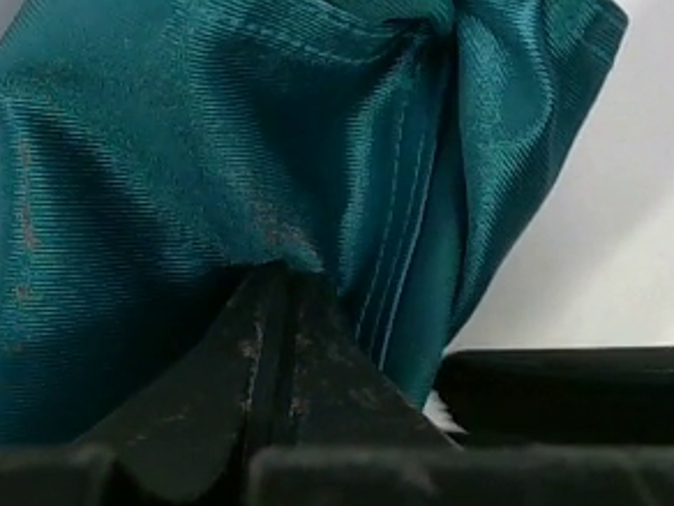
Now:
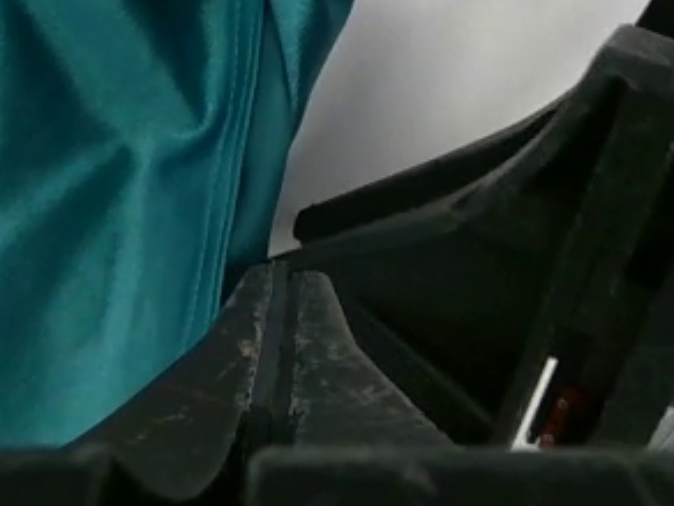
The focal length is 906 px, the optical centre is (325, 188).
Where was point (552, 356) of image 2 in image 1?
moved
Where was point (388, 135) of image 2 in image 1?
[542, 258]
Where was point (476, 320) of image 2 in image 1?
moved
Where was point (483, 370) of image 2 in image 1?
moved
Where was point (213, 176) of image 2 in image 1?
hidden
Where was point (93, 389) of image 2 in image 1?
out of view
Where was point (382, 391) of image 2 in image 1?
on the gripper
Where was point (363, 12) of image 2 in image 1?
hidden
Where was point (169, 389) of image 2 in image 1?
on the gripper
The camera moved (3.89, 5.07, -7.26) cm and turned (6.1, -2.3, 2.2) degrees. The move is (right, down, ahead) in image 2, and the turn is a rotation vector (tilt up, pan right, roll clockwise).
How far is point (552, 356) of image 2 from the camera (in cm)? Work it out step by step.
Match in image 1: it moved, so can't triangulate
Estimated depth ~ 16.7 cm
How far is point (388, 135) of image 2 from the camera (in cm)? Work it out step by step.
Match in image 1: (542, 258)
Lens distortion: small
Without the rotation = (542, 258) rotated by (-6.1, 2.3, -2.2) degrees = (589, 348)
Parallax in y = 348 - 135 = 213 px
Pixels from centre = 348 - 188 = 160 px
Depth = (focal length * move down - pixels from centre * move ahead) / parallax = (906 * 5.07 - 160 * (-7.26)) / 213 = (4593.42 - (-1161.6)) / 213 = 5755.02 / 213 = 27.0 cm
